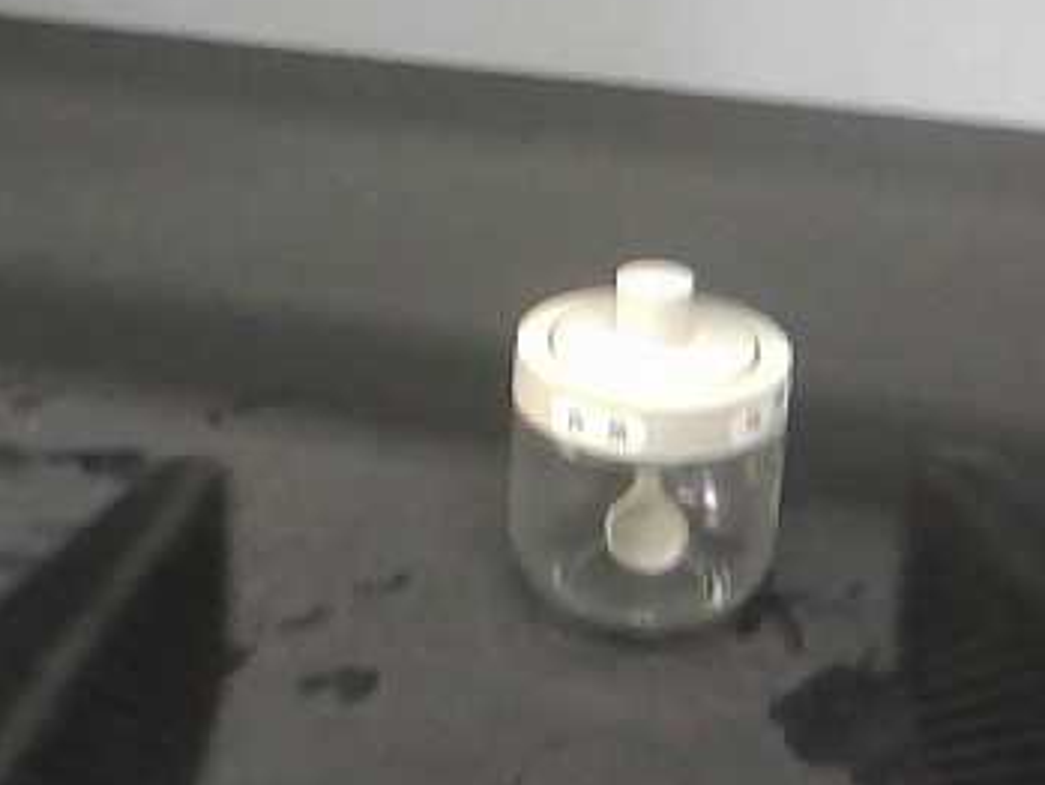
How much is the width of the lid?
(a) 7.9 centimeters
(b) 13.9 centimeters
a

